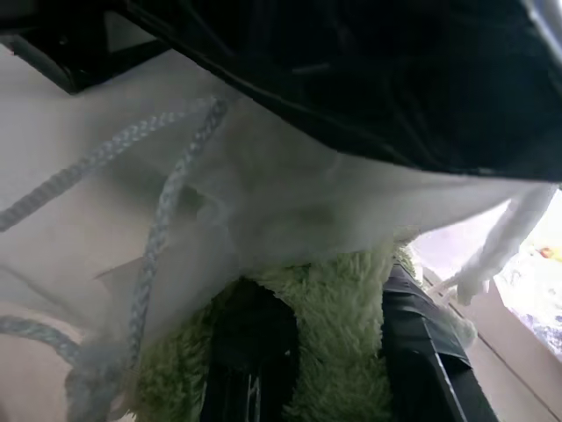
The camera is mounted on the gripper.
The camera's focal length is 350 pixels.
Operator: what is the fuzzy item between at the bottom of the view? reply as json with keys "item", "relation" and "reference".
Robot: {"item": "fuzzy item", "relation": "between", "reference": "two black gripper fingers"}
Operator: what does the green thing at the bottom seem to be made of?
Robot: it looks like a soft, fluffy fabric.
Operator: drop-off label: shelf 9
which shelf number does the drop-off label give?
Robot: shelf 9
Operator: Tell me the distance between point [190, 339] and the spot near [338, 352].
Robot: 3 cm.
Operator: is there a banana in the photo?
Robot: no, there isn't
